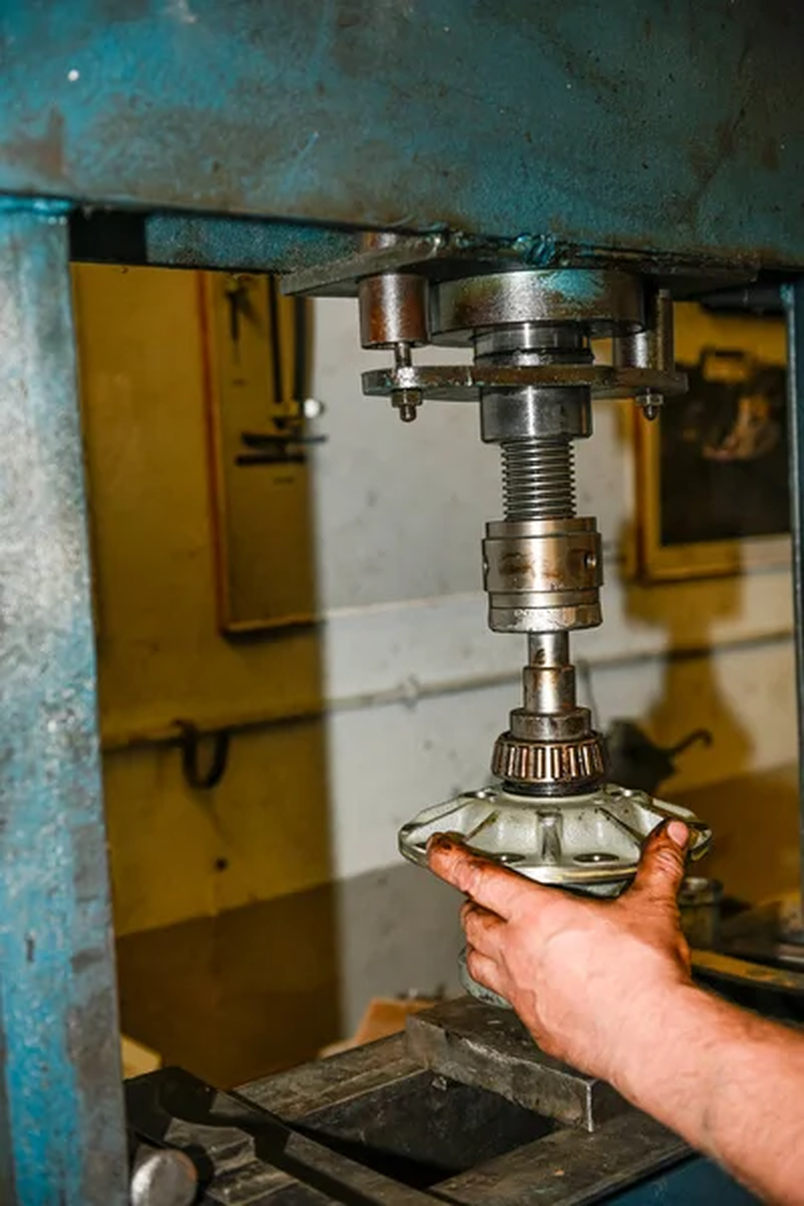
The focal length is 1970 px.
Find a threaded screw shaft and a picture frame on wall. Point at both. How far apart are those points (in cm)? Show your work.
Threaded screw shaft: at (537, 479), depth ~ 119.2 cm
Picture frame on wall: at (716, 453), depth ~ 267.8 cm
Difference across the image ~ 36.9 cm
Depth difference = 267.8 - 119.2 = 148.6 cm
Total distance = sqrt(difference across the image**2 + depth difference**2) = sqrt(36.9**2 + 148.6**2) = 153.1 cm
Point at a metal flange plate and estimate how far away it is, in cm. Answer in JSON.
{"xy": [519, 380], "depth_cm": 115.4}
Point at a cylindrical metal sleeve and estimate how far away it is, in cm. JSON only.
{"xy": [650, 338], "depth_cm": 123.9}
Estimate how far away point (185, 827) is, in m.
2.137
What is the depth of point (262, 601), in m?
2.181
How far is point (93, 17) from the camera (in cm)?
103.2
